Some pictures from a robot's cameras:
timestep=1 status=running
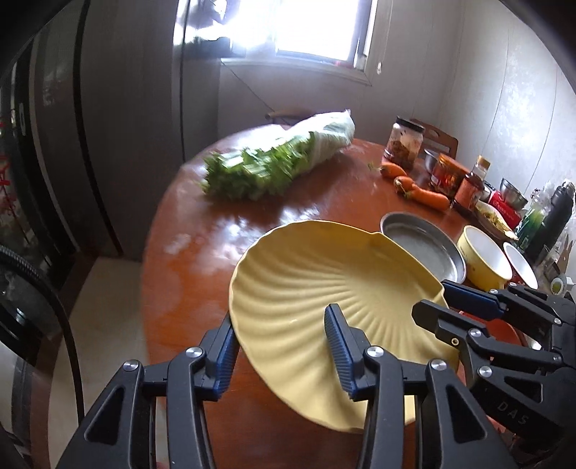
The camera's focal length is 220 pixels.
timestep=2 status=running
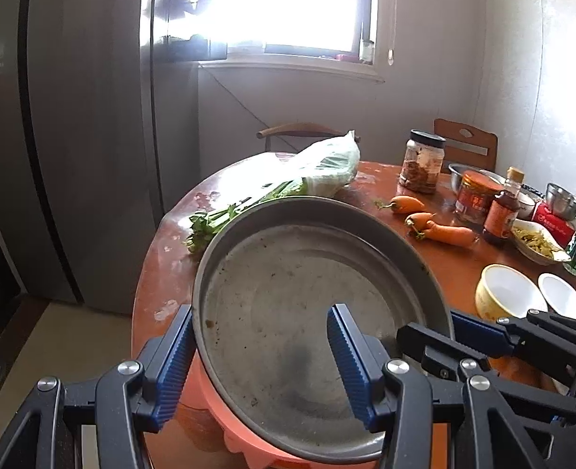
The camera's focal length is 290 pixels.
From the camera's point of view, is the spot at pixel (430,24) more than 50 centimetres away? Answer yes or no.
yes

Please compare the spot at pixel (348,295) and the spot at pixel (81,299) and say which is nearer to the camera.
The spot at pixel (348,295) is in front.

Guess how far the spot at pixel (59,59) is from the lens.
The camera is 55.3 centimetres from the spot at pixel (59,59).

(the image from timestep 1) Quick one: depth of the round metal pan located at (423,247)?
The depth is 27.4 centimetres.

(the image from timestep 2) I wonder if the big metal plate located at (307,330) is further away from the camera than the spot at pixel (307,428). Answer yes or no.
yes

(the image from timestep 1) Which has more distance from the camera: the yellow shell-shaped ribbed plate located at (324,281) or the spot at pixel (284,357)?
The yellow shell-shaped ribbed plate located at (324,281), I'd say.

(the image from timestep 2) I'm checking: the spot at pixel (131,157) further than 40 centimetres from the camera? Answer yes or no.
yes

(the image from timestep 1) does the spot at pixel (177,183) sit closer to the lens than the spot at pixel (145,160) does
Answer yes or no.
yes

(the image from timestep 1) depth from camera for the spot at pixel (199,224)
Around 24.3 centimetres.

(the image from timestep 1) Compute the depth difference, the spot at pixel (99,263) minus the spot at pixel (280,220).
74.0 centimetres more distance.

